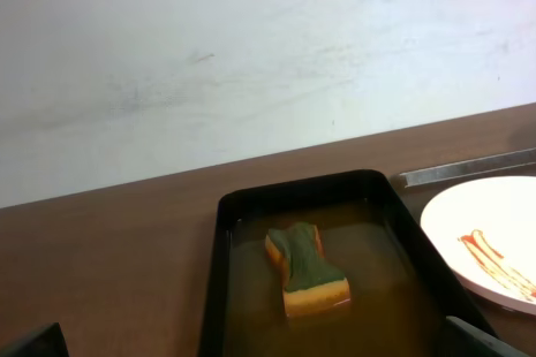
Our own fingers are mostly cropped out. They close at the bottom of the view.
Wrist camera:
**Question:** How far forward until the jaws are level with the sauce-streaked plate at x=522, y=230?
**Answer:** 23.4 cm

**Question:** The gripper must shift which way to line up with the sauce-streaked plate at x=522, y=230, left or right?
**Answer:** right

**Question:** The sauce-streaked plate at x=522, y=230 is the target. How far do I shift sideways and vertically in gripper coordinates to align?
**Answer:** right 25.4 cm / down 10.1 cm

